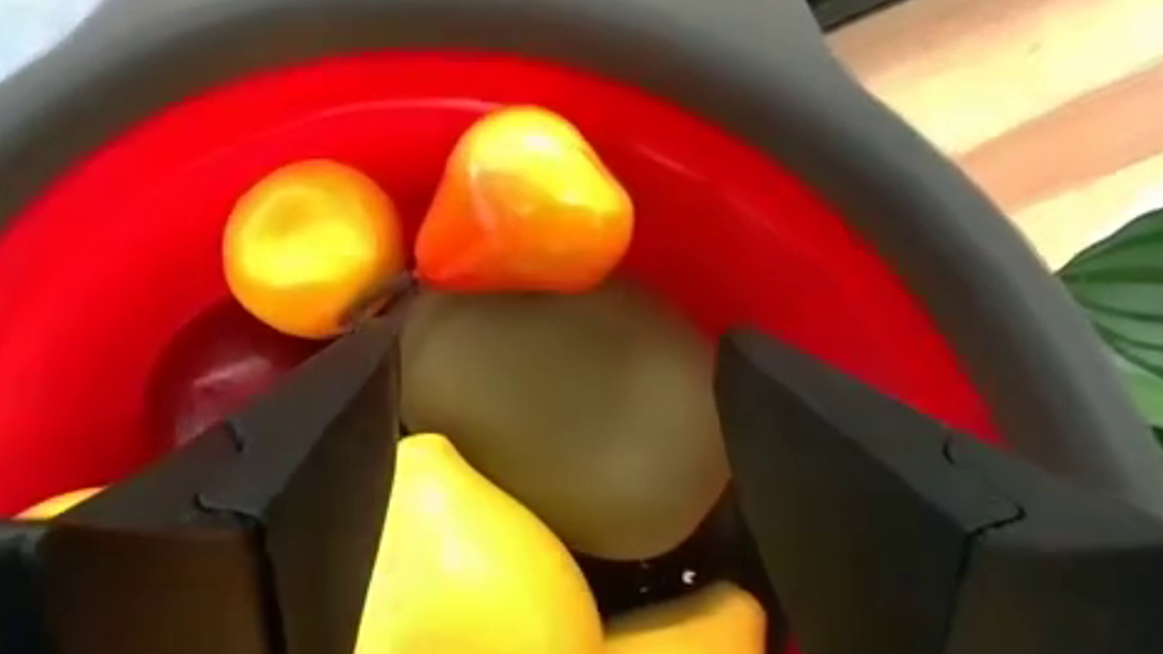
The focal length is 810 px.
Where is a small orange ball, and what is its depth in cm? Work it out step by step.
Position in the image: (308, 246)
Edges: (243, 308), (375, 184)
Size in pixels = √((375 − 243)² + (308 − 184)²) = 181 px
Physical size ≈ 3.1 cm
Distance from the camera = focal length × physical size ÷ size in pixels = 810 × 3.1 ÷ 181 = 13.9 cm
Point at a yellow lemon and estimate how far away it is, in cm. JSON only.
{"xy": [469, 573], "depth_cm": 11.8}
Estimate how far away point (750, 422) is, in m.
0.09
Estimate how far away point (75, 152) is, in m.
0.13
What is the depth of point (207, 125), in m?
0.14
